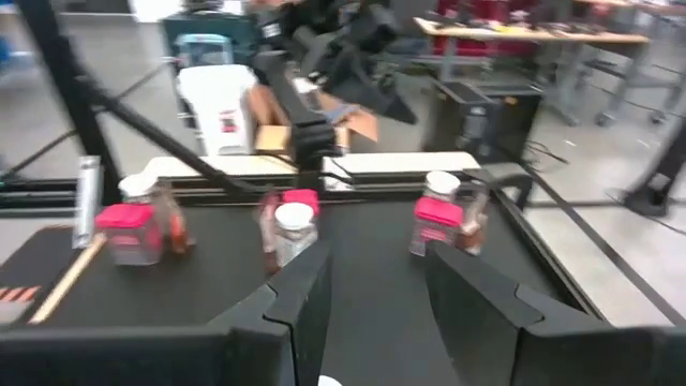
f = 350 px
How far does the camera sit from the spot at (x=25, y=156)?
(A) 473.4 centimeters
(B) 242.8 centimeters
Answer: (B) 242.8 centimeters
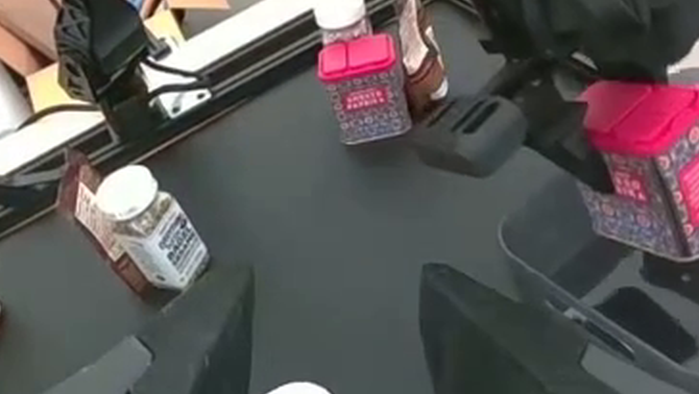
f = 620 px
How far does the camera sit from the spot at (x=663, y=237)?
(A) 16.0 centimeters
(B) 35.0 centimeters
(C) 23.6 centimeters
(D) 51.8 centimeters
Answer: (B) 35.0 centimeters
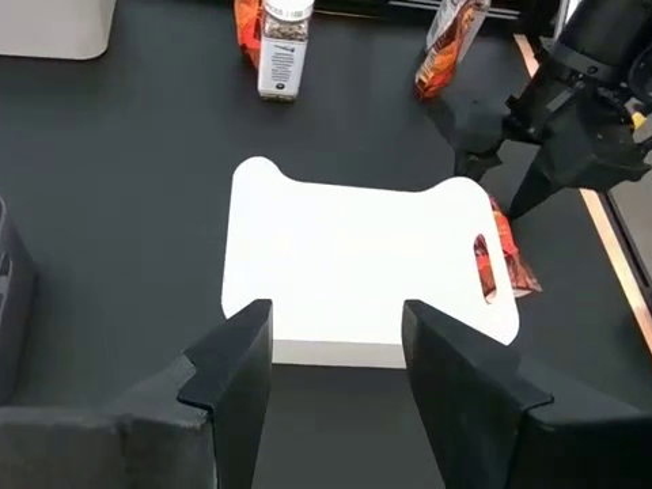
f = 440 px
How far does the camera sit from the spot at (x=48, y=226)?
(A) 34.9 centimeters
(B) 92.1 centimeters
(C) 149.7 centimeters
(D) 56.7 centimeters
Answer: (A) 34.9 centimeters
